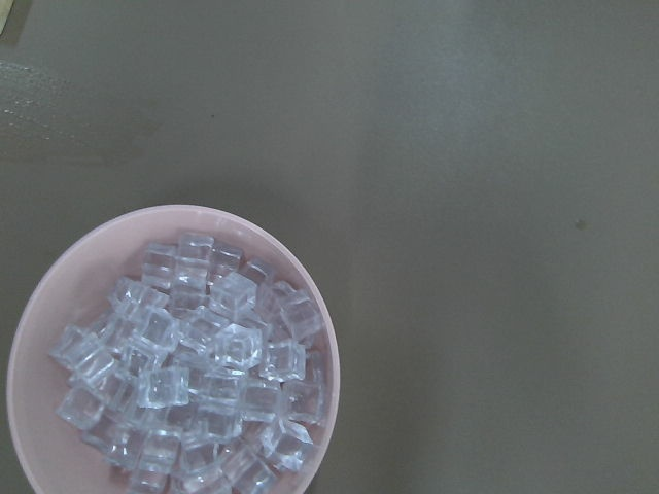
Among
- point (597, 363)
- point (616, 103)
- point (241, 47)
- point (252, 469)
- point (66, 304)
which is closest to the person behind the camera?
point (252, 469)

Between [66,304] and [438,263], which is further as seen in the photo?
[438,263]

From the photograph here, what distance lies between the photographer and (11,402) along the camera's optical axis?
0.28m

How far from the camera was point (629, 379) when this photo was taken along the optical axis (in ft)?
1.09

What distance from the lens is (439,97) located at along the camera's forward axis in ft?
1.26

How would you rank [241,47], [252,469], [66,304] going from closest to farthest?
[252,469], [66,304], [241,47]

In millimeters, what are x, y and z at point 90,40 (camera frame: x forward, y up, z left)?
(434, 187, 220)

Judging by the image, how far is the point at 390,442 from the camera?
13.64 inches

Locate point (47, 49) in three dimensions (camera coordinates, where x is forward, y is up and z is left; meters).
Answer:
(0.438, 0.181, 0.262)

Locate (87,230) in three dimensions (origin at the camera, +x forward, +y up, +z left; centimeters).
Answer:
(40.3, 1.3, 20.7)

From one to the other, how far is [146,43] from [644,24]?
0.42m

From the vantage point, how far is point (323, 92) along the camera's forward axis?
39.7 cm

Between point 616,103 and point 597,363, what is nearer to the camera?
point 597,363

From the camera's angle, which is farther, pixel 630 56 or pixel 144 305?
pixel 630 56

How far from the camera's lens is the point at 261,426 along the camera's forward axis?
30.1 cm

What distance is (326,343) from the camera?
0.915 feet

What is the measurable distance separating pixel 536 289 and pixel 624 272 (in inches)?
2.49

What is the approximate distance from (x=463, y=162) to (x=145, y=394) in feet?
0.92

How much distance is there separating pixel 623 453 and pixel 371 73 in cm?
33.9

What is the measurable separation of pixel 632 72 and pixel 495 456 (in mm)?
309

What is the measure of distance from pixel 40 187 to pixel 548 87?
433mm

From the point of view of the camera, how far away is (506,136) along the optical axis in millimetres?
372

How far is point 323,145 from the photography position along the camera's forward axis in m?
0.39
